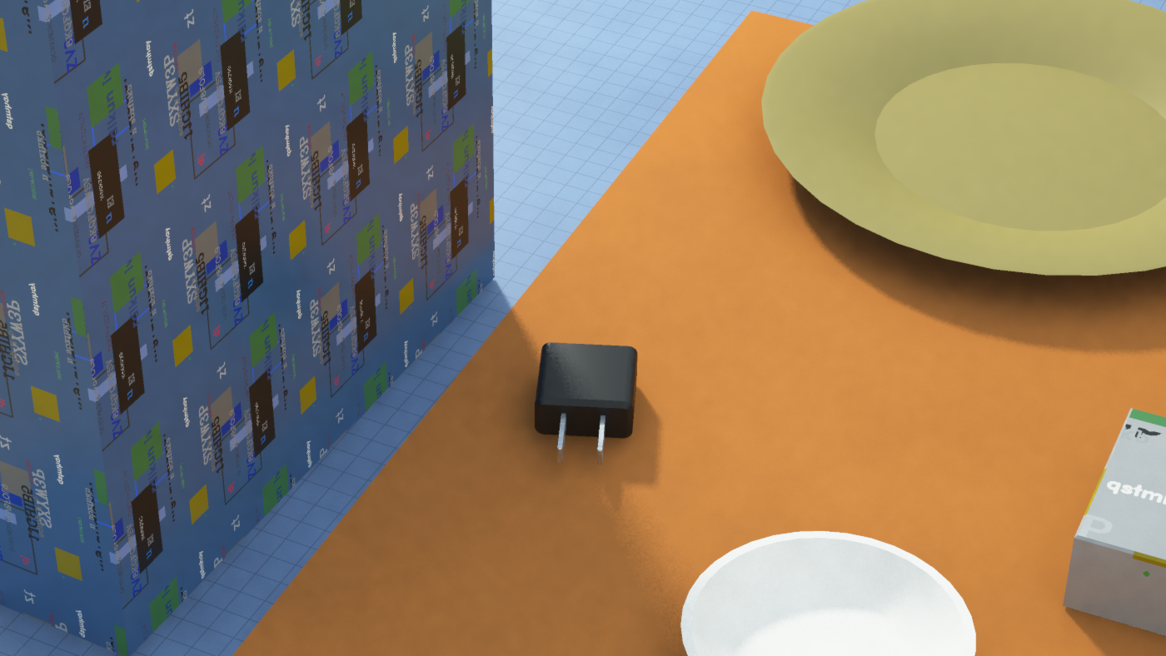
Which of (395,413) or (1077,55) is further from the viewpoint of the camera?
(1077,55)

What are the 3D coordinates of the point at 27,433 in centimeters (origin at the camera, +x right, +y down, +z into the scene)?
(-15.5, 2.9, 73.6)

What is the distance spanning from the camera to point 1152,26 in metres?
1.040

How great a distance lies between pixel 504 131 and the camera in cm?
100.0

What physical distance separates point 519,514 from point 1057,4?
14.25 inches

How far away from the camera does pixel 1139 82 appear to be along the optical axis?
1021 mm

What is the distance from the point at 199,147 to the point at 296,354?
10.5 centimetres

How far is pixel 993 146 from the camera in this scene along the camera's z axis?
38.91 inches

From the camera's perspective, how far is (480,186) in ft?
2.927

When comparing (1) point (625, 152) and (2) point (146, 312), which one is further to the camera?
(1) point (625, 152)

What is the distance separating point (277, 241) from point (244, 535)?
0.322 ft

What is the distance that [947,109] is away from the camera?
100.8 centimetres

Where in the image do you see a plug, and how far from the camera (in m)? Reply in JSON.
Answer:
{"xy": [585, 392], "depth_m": 0.849}

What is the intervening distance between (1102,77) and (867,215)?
0.150m

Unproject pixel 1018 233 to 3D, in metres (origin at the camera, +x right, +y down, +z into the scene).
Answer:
(0.155, -0.034, 0.938)

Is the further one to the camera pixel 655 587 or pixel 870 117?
pixel 870 117

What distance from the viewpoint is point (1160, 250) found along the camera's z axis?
91.8 centimetres

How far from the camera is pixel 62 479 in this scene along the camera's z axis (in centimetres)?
74.0
